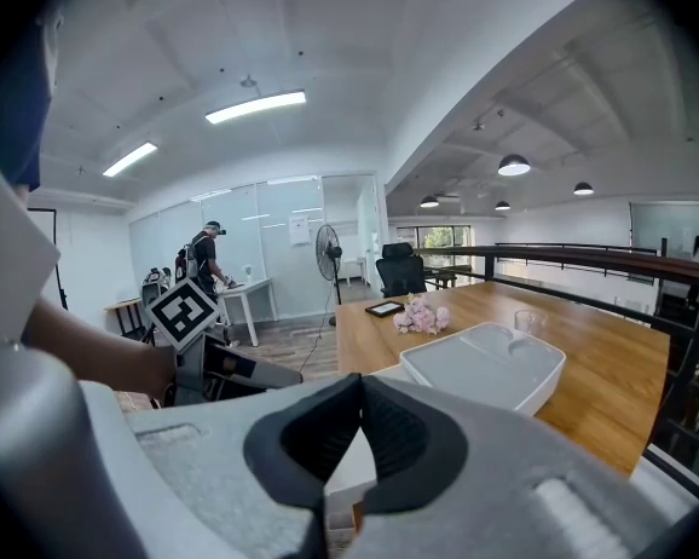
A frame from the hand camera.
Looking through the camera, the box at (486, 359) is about 25cm away.
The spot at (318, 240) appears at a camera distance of 279cm.
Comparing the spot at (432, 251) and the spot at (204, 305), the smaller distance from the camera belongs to the spot at (204, 305).
